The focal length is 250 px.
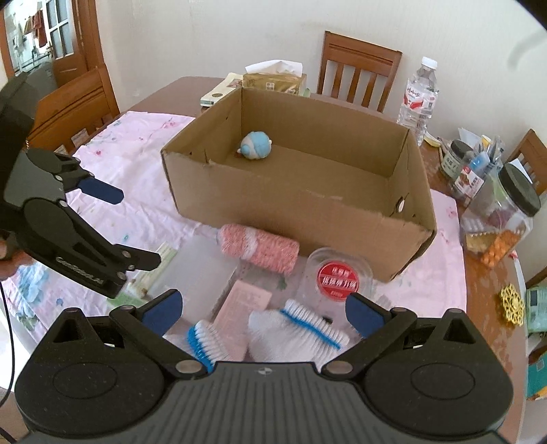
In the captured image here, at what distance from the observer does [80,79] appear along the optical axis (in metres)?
0.459

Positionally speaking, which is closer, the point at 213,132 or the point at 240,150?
the point at 213,132

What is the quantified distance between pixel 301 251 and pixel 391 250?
0.101 m

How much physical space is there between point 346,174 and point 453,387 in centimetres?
39.8

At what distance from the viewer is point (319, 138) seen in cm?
39.9

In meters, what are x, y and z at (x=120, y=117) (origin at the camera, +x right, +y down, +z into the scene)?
(-0.364, -0.295, 0.516)

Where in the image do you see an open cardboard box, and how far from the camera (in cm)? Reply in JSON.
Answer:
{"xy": [301, 212], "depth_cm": 23.8}

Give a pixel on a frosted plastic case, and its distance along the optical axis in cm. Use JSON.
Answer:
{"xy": [202, 266], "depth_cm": 25.0}

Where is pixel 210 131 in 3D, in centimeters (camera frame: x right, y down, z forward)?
(-7.6, -14.4, 33.1)

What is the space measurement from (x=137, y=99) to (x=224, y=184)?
6.558 ft

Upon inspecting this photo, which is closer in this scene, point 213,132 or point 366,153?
point 213,132

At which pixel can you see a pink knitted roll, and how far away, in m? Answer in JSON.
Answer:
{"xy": [260, 248], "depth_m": 0.244}

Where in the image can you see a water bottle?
(419, 99)

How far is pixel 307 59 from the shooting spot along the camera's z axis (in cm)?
108.8

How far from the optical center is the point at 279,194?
0.754ft

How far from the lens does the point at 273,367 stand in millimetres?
57

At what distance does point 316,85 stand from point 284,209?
122.7 centimetres

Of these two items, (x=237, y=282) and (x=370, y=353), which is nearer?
(x=370, y=353)

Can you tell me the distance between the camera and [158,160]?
1.330ft

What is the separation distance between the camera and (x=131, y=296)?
218 millimetres

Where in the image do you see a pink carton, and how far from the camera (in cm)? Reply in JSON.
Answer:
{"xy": [243, 304], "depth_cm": 23.4}

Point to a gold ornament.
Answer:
(513,304)

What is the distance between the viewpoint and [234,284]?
24.8 centimetres
